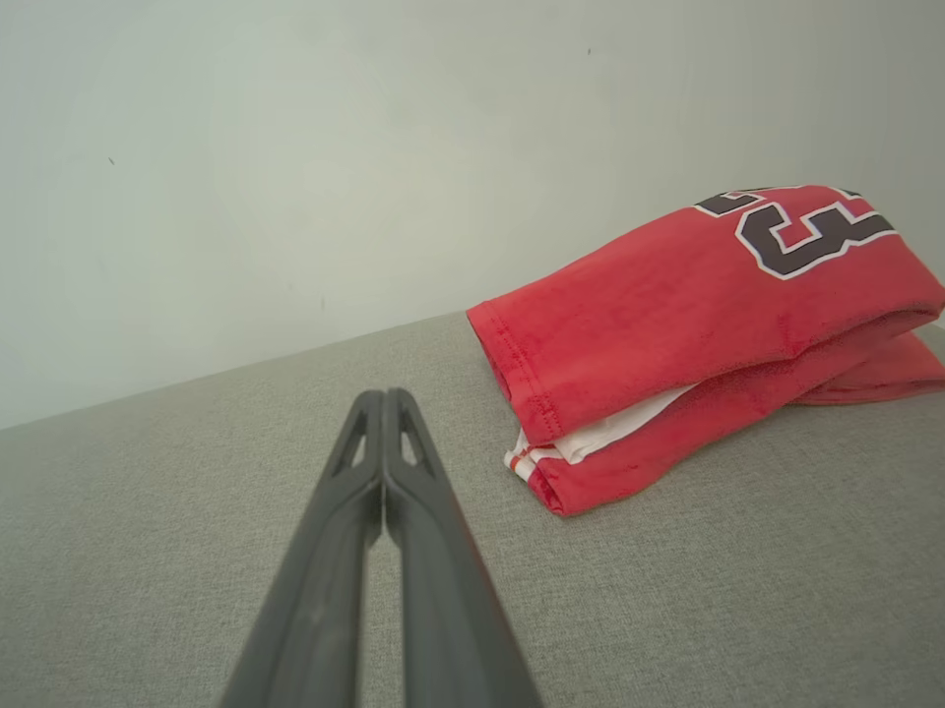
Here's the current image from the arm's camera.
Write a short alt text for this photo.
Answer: Folded red jersey beside a gripper
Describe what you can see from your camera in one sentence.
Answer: My closed gray gripper fingers point over a gray fabric-like surface, where a folded red garment with dark, white-outlined numbering lies near a pale wall.
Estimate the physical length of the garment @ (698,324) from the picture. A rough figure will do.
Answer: 20 cm
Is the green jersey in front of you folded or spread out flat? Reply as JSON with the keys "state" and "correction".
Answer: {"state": "folded", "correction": "The jersey is red, not green."}
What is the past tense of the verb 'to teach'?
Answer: Taught
